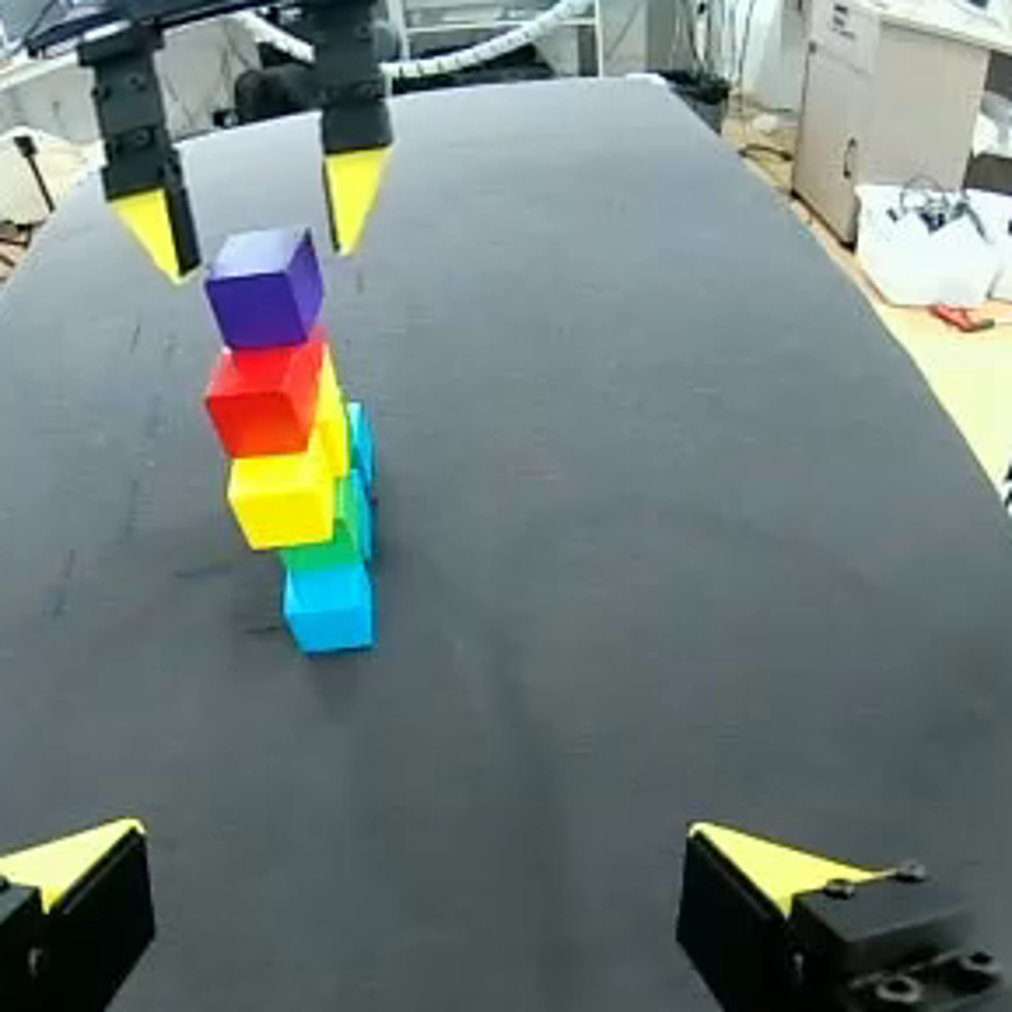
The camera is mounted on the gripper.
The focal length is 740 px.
If this photo were flipped top to bottom, which half would the yellow cube at x=281, y=495 appear in, left or right?
A) right
B) left
B
To centre the gripped blue cube at x=327, y=600 in the photo, should the camera be panned left or right?
A) right
B) left
B
